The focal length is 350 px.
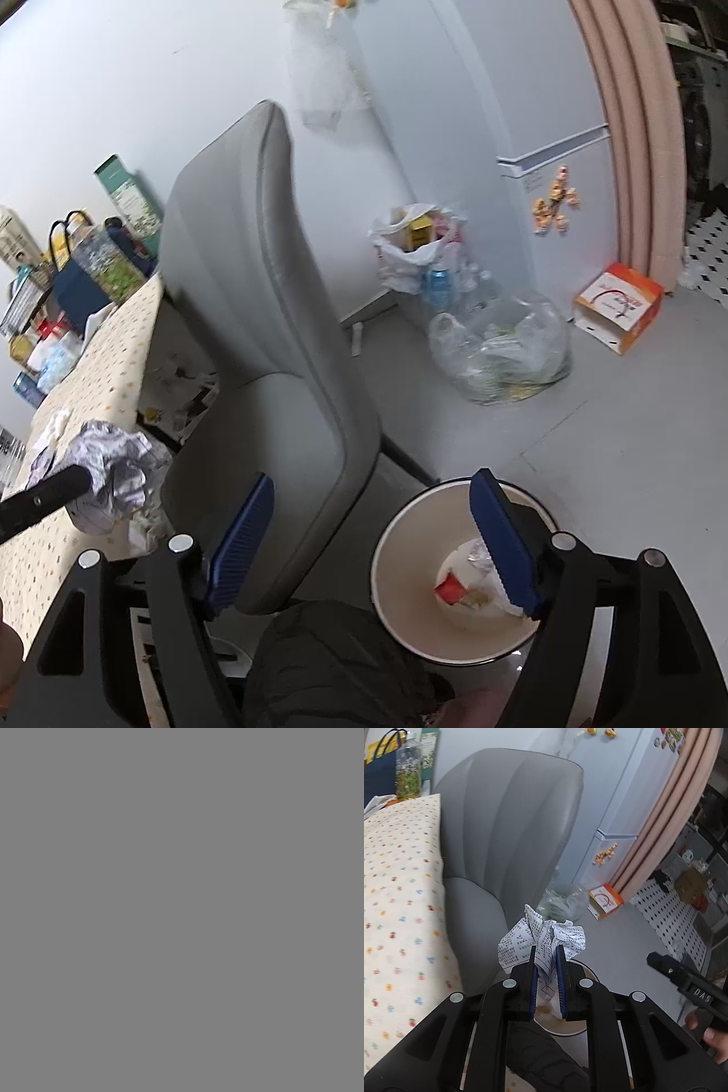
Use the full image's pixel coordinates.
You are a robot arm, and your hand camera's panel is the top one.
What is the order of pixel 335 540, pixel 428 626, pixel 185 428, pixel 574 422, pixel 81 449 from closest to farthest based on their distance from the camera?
pixel 81 449, pixel 428 626, pixel 574 422, pixel 335 540, pixel 185 428

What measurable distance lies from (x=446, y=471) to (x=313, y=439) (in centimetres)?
46.4

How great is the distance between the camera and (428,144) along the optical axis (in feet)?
2.63

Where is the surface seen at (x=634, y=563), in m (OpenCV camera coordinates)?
(0.074, 0.053, 0.060)

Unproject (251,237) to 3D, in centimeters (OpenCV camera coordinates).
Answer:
(-10.9, -12.4, 30.9)

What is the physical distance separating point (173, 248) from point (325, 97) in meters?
0.68

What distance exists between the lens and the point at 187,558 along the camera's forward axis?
66 millimetres

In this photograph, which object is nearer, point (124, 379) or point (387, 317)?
point (124, 379)

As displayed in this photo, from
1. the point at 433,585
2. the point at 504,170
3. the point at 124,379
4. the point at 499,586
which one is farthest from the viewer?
the point at 504,170

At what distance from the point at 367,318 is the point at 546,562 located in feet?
4.37

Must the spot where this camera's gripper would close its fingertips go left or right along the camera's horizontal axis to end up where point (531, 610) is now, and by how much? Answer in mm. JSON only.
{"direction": "right", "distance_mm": 35}

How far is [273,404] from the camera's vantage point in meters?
0.64

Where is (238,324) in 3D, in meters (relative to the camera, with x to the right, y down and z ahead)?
(-0.244, -0.078, 0.641)

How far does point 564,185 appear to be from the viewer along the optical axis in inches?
25.63

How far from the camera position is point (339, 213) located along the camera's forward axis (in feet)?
3.56

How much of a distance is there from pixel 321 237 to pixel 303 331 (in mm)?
859

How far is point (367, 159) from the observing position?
100.2 cm

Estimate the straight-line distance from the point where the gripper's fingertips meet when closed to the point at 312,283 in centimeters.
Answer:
26.8

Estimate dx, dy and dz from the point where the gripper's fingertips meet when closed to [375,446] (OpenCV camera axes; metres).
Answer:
(0.014, 0.084, 0.401)

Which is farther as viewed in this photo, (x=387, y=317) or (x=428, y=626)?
(x=387, y=317)

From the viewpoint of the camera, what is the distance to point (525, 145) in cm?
56.7

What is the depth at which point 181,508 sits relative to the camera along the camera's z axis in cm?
55.9

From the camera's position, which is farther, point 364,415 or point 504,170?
point 504,170

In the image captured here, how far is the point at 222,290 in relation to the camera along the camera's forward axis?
59.9 cm

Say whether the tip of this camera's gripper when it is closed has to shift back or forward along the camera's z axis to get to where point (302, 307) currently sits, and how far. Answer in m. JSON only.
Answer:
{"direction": "forward", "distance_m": 0.215}

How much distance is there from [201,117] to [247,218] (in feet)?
2.65

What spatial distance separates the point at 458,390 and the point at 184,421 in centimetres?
102.2
